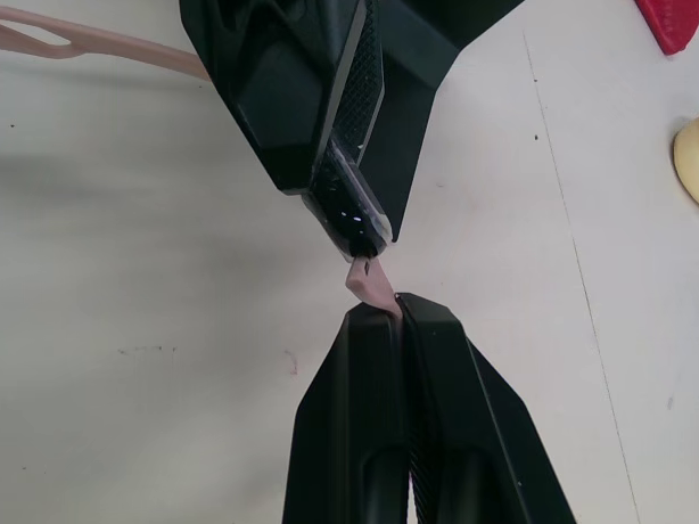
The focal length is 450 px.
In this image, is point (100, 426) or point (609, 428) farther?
point (609, 428)

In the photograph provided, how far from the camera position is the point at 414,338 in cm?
7.4

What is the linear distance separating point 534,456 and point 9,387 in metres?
0.129

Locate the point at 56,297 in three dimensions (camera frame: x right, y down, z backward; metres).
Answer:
(-0.084, 0.010, -0.127)

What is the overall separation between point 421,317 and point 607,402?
0.226 m

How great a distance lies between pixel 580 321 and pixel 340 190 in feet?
0.716

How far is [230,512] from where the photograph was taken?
5.43 inches

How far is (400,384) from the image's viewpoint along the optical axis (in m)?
0.067

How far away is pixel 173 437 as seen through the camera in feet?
0.440

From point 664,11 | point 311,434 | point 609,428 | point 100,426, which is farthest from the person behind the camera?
point 664,11

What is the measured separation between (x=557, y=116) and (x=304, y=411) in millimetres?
271

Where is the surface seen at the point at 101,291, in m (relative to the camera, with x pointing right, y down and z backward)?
(-0.074, 0.009, -0.133)

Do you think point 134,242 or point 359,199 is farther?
point 134,242

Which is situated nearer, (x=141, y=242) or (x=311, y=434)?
(x=311, y=434)

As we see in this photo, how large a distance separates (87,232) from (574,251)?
0.801 ft

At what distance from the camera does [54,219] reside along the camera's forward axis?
0.130 metres

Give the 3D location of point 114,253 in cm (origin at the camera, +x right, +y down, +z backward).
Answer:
(-7.2, -0.3, -13.6)

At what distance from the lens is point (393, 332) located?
77mm

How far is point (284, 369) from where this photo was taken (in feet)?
0.493

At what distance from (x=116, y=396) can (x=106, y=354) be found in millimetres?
13

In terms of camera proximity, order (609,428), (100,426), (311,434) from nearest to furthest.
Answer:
(311,434), (100,426), (609,428)

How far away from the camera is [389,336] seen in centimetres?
7.5

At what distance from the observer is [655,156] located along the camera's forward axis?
34.0cm
